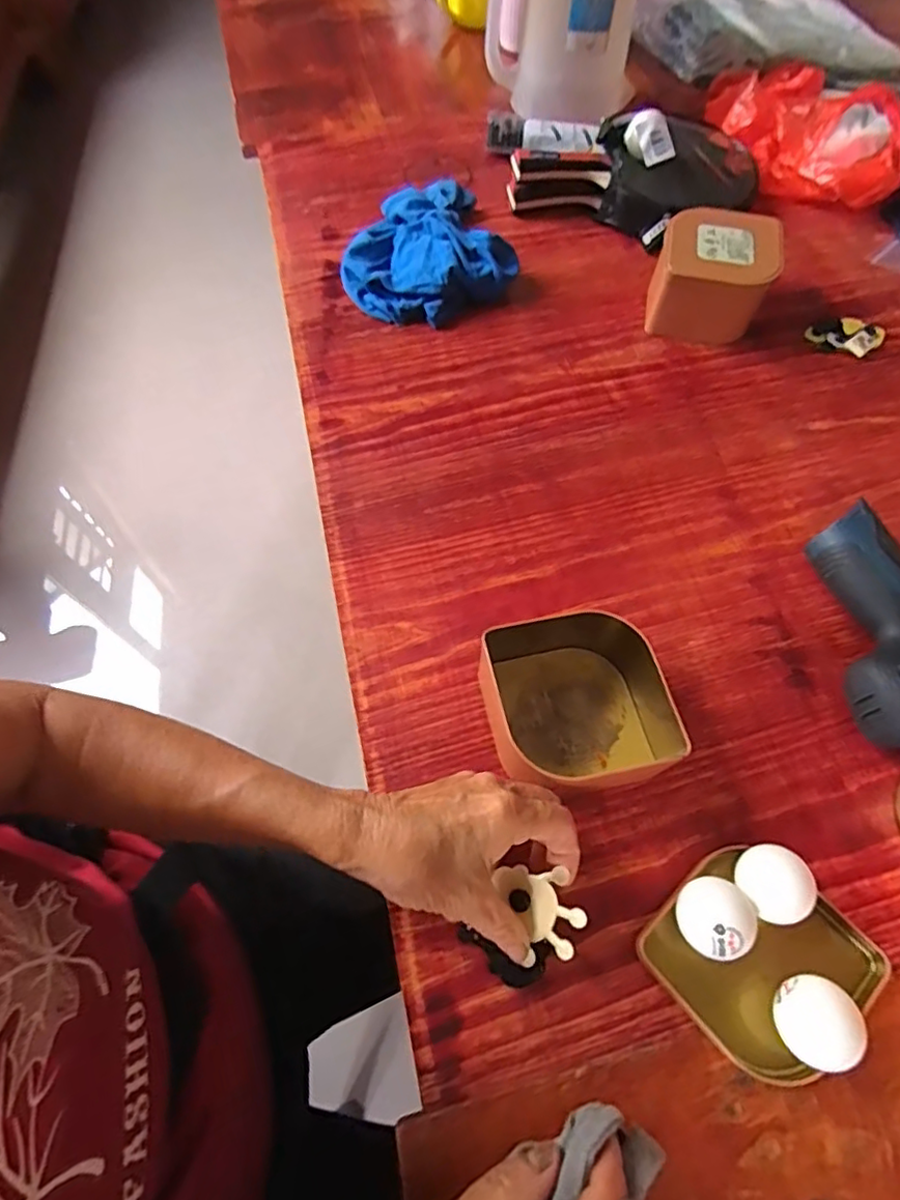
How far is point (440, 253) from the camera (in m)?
0.55
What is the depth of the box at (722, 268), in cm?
54.8
